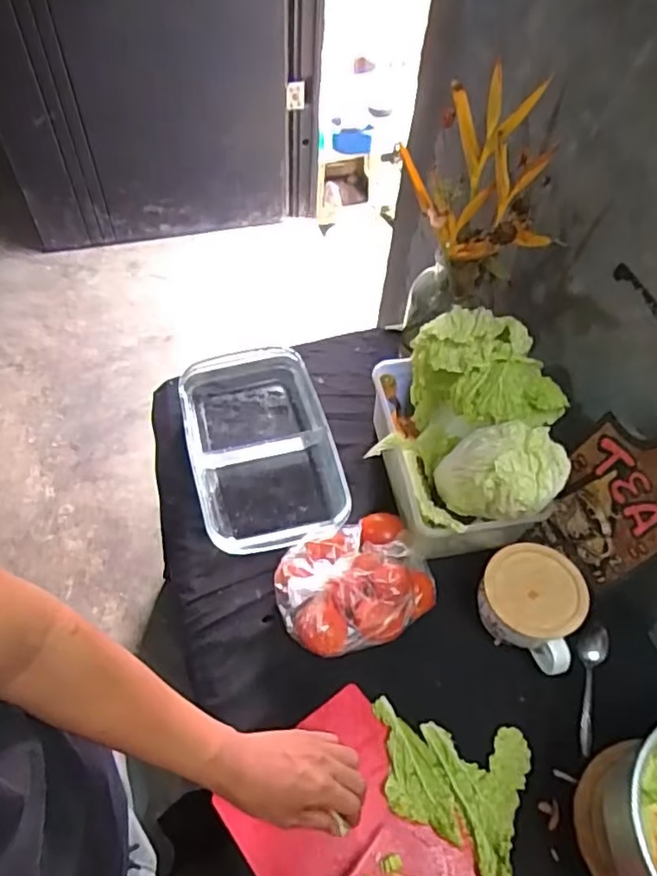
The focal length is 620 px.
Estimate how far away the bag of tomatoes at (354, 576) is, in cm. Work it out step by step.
Endpoints: (282, 620), (425, 562)
Physical span ≈ 17.0 cm
Span in pixels = √((425 − 282)² + (620 − 562)²) = 154 px
Depth = focal length × physical span / span in pixels = 620 × 17.0 / 154 = 68.4 cm
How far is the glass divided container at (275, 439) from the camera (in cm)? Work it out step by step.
Endpoints: (235, 352), (283, 550)
Physical span ≈ 26.7 cm
Span in pixels = √((283 − 235)² + (550 − 352)²) = 204 px
Depth = focal length × physical span / span in pixels = 620 × 26.7 / 204 = 81.1 cm
